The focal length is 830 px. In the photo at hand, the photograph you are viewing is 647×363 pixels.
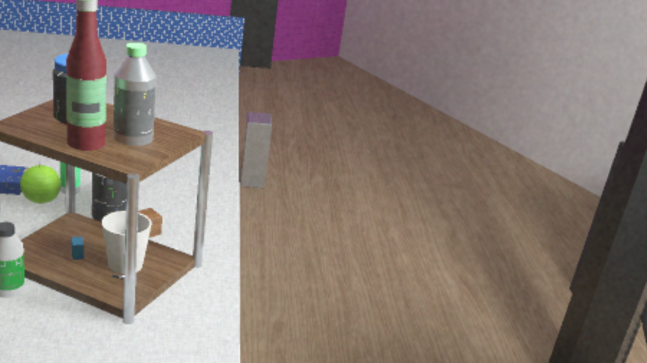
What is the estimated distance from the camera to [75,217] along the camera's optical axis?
1.56 meters

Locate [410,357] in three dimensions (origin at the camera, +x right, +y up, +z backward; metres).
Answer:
(0.256, -0.524, -2.477)

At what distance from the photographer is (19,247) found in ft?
4.27

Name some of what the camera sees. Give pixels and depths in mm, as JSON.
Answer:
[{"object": "box", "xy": [9, 180], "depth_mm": 1643}, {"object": "bottle", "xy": [6, 263], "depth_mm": 1291}]

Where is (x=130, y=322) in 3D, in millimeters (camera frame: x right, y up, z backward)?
(-313, -228, -1305)

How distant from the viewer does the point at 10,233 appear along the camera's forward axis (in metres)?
1.29

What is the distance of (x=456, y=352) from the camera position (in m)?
2.54

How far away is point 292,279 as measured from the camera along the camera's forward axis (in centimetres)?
278.1

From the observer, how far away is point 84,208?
1.64 metres

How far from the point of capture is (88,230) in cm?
152.6

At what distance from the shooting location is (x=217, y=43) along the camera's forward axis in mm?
2759
